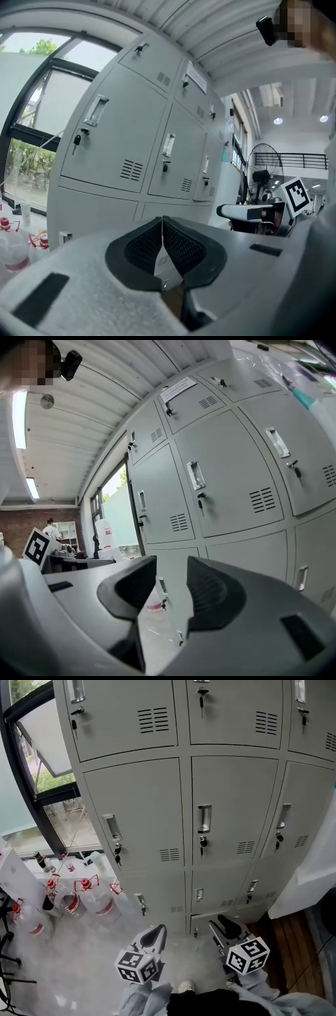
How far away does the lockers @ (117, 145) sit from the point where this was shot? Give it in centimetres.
28.3
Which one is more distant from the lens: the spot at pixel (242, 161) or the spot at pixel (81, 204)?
spot at pixel (242, 161)
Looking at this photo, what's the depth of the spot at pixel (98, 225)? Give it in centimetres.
24.9
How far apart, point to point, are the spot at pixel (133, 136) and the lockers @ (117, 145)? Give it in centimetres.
6.2
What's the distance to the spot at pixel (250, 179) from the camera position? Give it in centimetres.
440.9
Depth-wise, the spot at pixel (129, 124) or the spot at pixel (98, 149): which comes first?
spot at pixel (98, 149)
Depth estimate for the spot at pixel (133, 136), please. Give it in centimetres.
31.4
